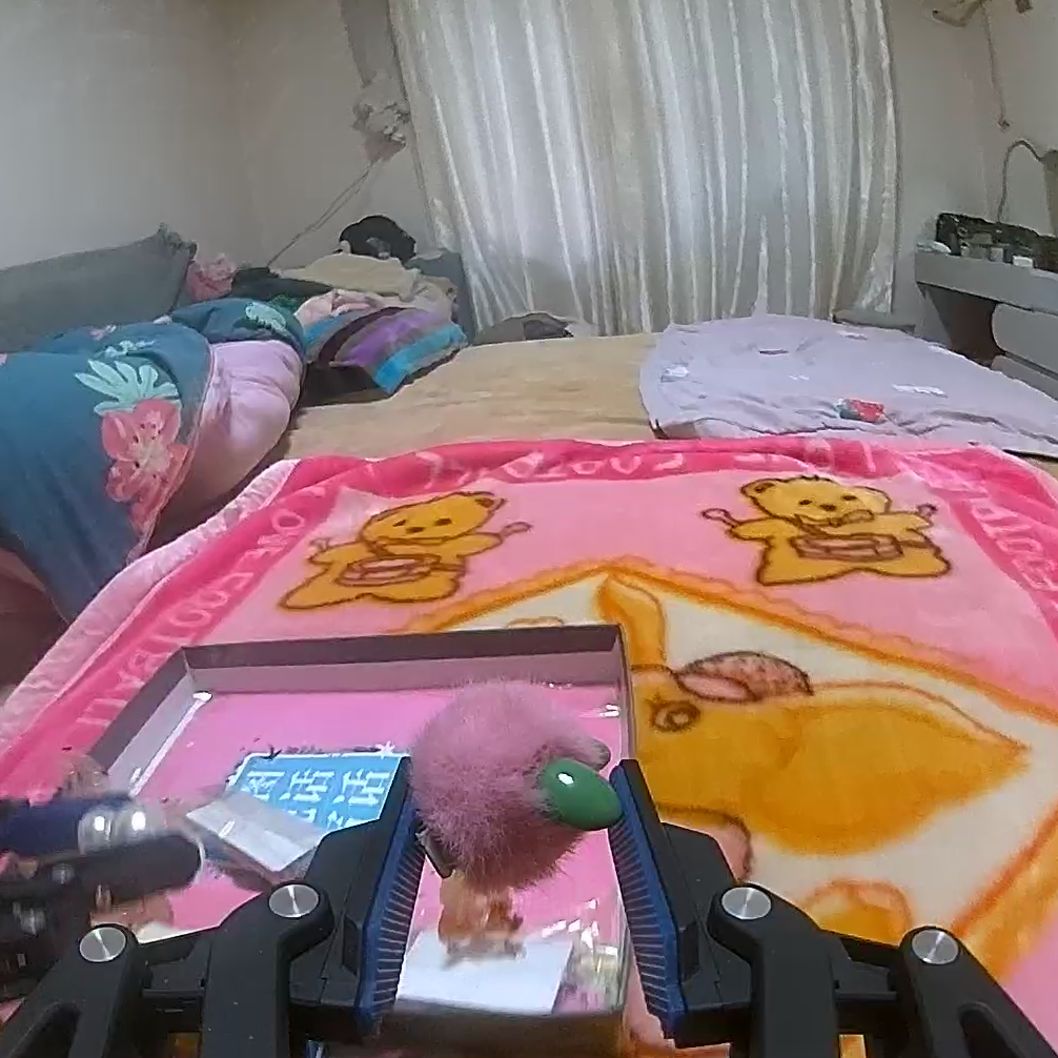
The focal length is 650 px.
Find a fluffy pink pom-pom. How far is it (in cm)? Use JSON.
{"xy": [480, 756], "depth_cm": 11.7}
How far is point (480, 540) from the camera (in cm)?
56.7
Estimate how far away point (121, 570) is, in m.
0.55
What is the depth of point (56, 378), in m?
0.50
